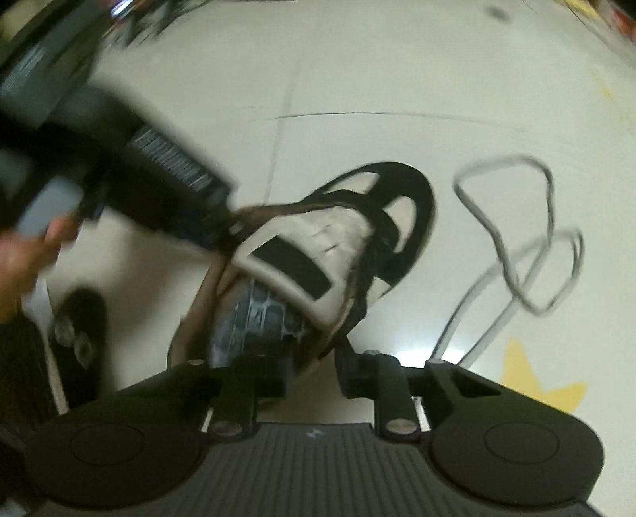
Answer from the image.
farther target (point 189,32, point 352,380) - Point 189,32
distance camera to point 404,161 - 0.278 m
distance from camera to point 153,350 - 0.259 m
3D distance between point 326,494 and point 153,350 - 0.279 m
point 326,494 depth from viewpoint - 0.037 m
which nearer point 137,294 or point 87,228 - Point 137,294
